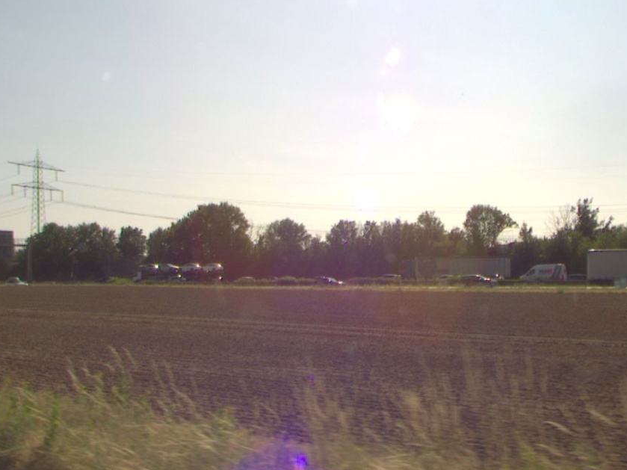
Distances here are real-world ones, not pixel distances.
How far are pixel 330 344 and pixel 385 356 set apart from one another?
151 inches

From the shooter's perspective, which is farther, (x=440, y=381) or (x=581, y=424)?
(x=440, y=381)

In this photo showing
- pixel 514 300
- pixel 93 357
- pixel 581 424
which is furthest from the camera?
pixel 514 300

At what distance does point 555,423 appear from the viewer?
10.9 meters

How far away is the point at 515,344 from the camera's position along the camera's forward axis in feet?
78.4

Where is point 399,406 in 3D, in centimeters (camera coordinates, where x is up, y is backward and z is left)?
(-278, -1216, -145)

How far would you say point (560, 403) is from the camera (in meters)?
12.8

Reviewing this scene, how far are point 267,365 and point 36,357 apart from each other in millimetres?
5820

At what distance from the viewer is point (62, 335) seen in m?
23.9

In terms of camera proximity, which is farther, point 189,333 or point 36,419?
point 189,333

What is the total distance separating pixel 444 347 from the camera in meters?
22.4

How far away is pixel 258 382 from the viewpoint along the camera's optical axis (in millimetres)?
14563

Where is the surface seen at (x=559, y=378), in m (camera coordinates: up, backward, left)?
(-2.98, -15.61, -5.33)

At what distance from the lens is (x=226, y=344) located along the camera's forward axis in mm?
22217

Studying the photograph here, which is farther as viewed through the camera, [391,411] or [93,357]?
[93,357]

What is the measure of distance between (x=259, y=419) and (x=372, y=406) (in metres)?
2.16

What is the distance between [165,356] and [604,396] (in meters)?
10.9

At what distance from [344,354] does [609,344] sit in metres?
9.30

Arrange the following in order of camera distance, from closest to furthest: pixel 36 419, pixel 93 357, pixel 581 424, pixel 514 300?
pixel 36 419 → pixel 581 424 → pixel 93 357 → pixel 514 300

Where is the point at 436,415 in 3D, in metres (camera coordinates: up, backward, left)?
(-2.78, -11.52, -1.96)

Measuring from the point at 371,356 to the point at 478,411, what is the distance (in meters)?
7.69

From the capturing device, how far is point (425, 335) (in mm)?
26428

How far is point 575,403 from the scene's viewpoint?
41.5ft
